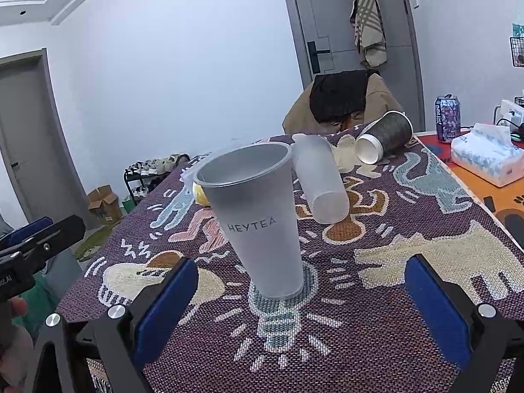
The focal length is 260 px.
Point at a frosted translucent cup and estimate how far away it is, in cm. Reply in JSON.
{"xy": [247, 184], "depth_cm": 18.6}
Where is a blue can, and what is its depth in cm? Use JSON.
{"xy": [448, 113], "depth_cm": 53.7}
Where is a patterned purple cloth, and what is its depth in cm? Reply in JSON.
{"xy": [344, 358], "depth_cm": 18.3}
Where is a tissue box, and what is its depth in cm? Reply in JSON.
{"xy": [486, 152], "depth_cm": 37.6}
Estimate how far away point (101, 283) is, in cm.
30.2
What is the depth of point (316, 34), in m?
1.65
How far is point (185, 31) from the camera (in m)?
1.64
